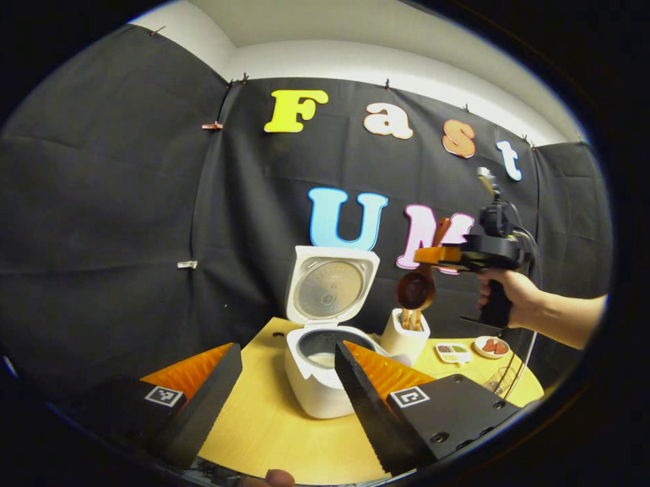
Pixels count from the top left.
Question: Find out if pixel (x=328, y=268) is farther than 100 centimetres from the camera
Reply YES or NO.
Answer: NO

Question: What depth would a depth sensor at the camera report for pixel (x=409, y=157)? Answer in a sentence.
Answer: The z-distance from the camera to pixel (x=409, y=157) is 88.1 centimetres.

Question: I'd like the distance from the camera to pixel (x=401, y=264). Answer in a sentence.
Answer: Along the camera's viewing axis, pixel (x=401, y=264) is 90.9 centimetres out.

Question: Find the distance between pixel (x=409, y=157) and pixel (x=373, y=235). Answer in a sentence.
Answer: distance from pixel (x=409, y=157) to pixel (x=373, y=235) is roughly 45.1 centimetres

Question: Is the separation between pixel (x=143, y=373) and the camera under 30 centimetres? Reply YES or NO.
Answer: NO

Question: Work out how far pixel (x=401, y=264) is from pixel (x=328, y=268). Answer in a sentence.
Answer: Pixel (x=401, y=264) and pixel (x=328, y=268) are 49.5 centimetres apart.

